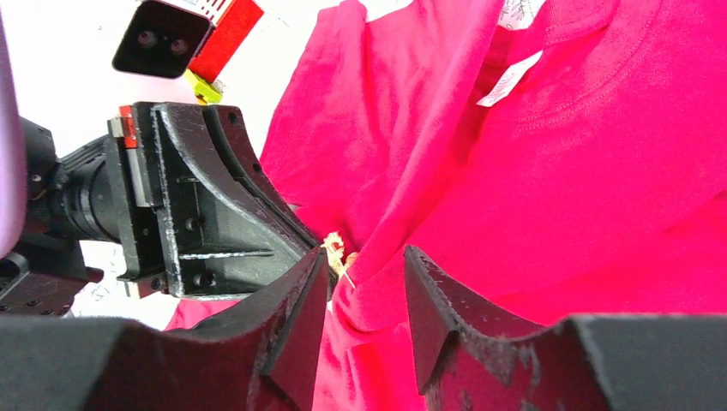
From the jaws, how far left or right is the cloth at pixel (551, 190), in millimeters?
105 millimeters right
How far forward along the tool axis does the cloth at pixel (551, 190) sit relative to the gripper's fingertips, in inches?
approximately 2.4 inches
